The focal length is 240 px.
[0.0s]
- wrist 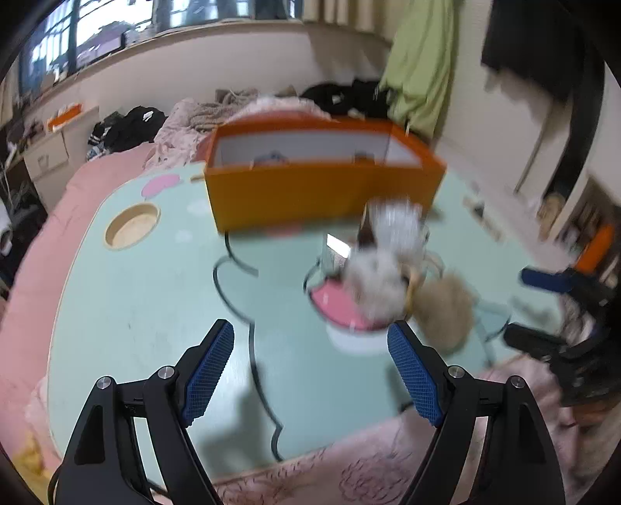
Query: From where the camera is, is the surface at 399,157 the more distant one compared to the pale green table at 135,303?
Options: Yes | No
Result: Yes
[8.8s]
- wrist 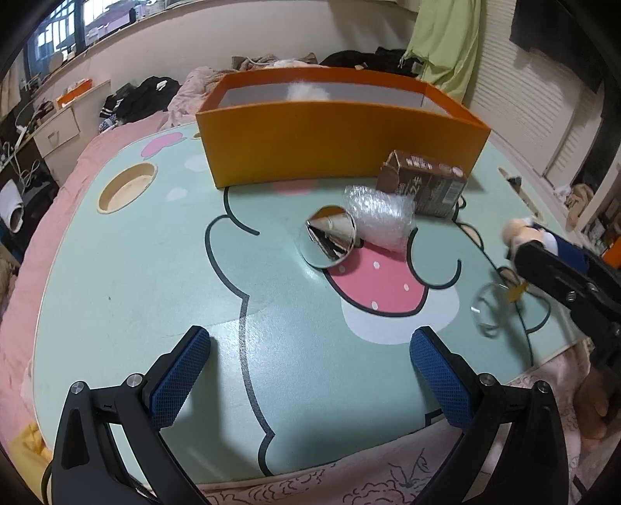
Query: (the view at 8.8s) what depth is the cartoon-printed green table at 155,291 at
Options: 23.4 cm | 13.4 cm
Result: 13.4 cm
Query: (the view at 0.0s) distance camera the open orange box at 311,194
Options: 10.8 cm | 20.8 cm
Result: 20.8 cm
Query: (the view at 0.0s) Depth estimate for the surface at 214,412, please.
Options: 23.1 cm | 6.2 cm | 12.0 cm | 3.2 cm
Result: 12.0 cm
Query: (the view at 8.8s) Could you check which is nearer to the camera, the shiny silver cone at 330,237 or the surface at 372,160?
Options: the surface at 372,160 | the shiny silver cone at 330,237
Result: the shiny silver cone at 330,237
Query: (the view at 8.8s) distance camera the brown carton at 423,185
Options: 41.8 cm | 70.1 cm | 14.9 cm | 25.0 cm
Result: 14.9 cm
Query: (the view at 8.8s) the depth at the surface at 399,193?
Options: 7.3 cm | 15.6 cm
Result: 15.6 cm
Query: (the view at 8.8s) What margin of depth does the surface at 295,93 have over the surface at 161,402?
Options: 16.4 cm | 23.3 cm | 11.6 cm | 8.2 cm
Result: 16.4 cm
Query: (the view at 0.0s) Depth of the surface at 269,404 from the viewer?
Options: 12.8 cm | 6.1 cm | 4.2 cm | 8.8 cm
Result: 12.8 cm
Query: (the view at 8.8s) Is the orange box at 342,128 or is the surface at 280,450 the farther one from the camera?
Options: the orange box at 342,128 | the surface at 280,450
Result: the orange box at 342,128
